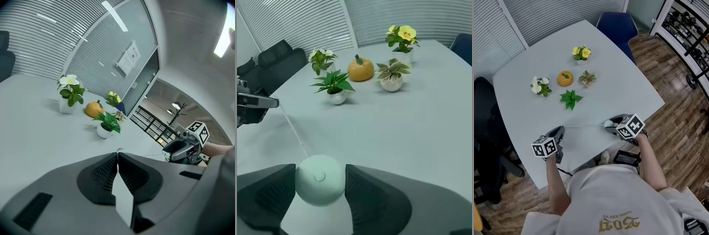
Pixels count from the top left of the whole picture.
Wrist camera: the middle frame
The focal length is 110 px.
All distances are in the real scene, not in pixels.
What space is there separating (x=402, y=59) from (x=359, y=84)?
18.5cm

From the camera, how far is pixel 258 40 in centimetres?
76.8

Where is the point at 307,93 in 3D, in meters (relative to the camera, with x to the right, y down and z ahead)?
(-0.195, -0.101, 0.427)

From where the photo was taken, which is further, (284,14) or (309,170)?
(284,14)

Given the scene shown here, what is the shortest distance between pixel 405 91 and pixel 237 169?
1.797ft

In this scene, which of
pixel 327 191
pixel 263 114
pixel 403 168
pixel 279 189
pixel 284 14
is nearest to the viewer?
pixel 279 189

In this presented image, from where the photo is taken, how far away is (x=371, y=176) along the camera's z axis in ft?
0.249

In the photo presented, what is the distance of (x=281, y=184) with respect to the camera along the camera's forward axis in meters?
0.064

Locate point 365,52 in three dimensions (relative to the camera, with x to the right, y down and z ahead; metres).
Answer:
(0.090, -0.410, 0.657)

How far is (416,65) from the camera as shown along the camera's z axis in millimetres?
413

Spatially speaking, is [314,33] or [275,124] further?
[314,33]

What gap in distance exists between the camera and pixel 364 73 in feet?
1.236

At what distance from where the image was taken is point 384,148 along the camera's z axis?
213mm

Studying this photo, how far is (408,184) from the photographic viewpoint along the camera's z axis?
2.49 inches

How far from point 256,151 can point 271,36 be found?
3.918 ft

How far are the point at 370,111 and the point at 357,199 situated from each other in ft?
0.736

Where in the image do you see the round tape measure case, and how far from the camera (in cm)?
(321, 179), 9.1 cm

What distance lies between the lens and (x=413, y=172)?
0.172 metres
